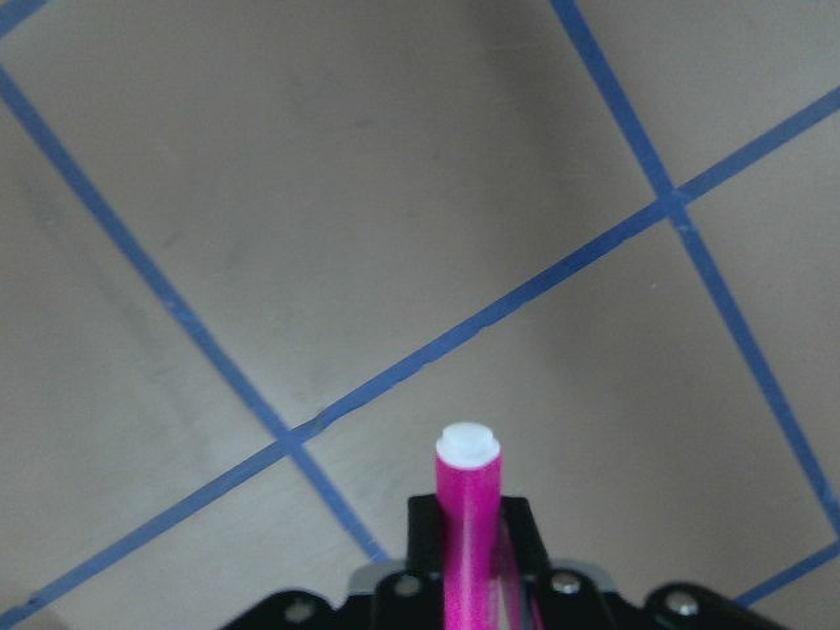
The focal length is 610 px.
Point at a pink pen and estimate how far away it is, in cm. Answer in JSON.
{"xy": [467, 446], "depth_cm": 14.3}
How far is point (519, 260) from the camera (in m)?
0.313
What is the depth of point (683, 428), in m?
0.341
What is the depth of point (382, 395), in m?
0.328
